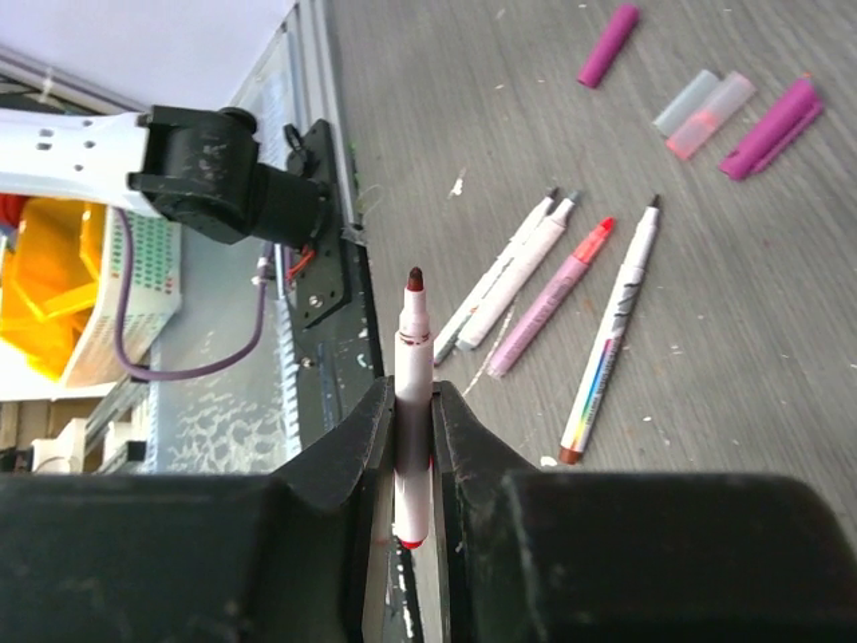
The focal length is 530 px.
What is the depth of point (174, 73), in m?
0.656
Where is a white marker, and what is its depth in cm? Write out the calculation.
Location: (552, 227)
Endpoints: (460, 349), (578, 193)
Size in pixels = √((578 − 460)² + (349 − 193)²) = 196 px
True size ≈ 11.0 cm
Depth = focal length × true size / size in pixels = 530 × 11.0 / 196 = 29.7 cm
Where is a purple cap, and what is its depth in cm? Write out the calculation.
Location: (796, 110)
Endpoints: (761, 121), (785, 145)
Size in pixels = √((785 − 761)² + (145 − 121)²) = 34 px
True size ≈ 1.4 cm
Depth = focal length × true size / size in pixels = 530 × 1.4 / 34 = 21.8 cm
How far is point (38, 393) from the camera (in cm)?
291.7
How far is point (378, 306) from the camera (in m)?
0.401
